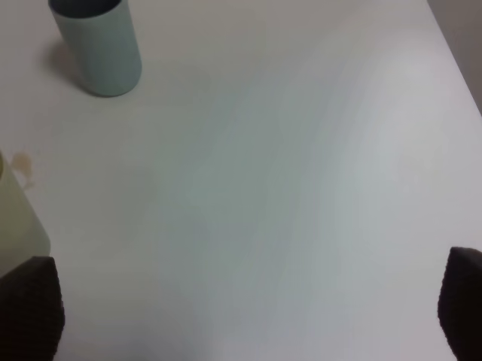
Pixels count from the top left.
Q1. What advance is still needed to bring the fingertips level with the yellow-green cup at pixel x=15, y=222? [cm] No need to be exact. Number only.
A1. 17

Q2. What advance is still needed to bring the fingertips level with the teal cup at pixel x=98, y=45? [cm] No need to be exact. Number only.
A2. 32

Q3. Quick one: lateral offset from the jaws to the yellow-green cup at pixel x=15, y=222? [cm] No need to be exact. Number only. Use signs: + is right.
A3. -15

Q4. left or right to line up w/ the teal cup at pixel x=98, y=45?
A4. left

